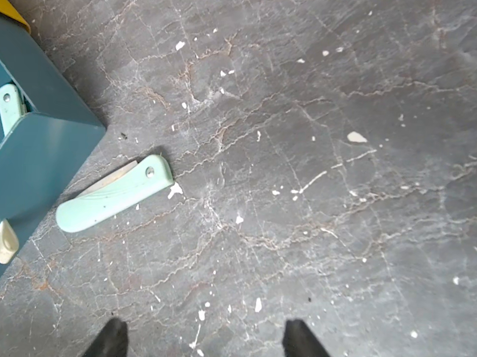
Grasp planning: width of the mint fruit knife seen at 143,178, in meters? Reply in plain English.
The width across the mint fruit knife seen at 143,178 works out to 0.026 meters.
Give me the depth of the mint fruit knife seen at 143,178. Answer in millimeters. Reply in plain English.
The mint fruit knife seen at 143,178 has a depth from the camera of 214 millimeters.
